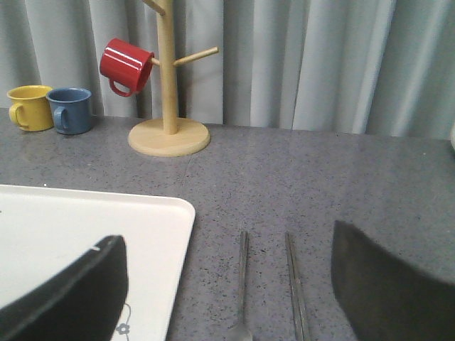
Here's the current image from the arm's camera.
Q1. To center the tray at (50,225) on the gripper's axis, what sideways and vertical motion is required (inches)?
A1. 8.6 inches left, then 6.0 inches down.

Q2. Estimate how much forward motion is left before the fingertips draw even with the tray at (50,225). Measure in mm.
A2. About 276 millimetres.

